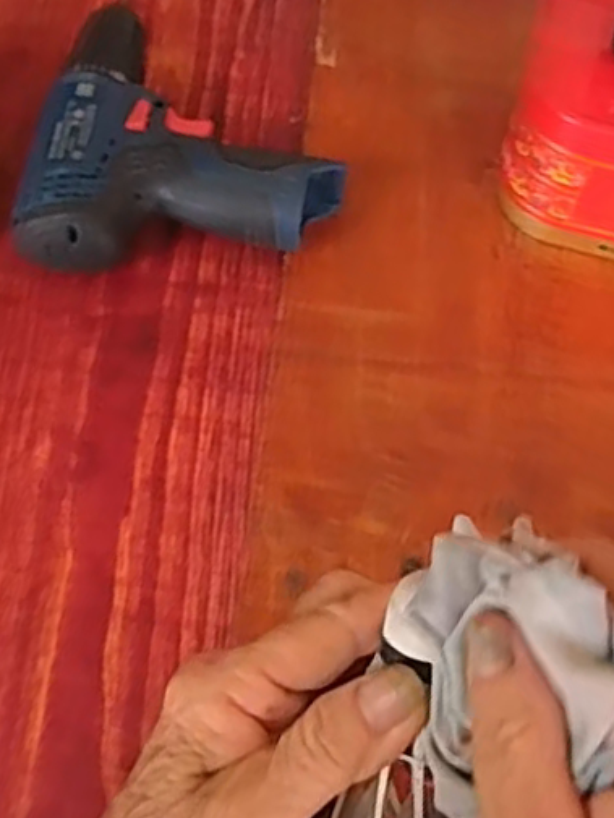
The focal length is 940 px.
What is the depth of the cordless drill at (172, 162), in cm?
51.3
